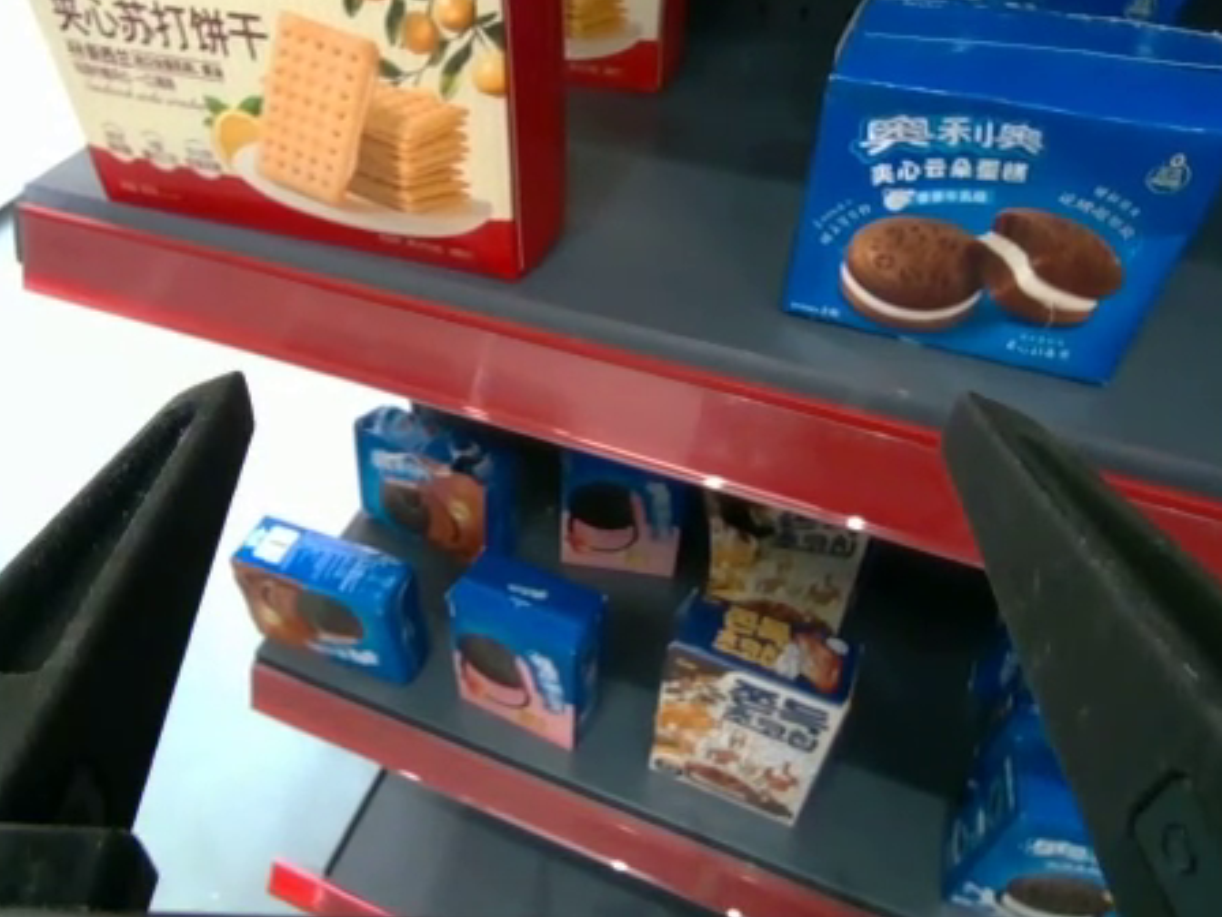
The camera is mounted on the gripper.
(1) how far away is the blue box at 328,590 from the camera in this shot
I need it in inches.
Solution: Estimated at 25.4 in.
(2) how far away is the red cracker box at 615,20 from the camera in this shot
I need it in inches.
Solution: Estimated at 17.5 in.
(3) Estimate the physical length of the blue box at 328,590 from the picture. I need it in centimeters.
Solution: close to 15.2 cm
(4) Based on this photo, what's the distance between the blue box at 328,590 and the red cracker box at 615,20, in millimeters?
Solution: My estimate is 414 mm.
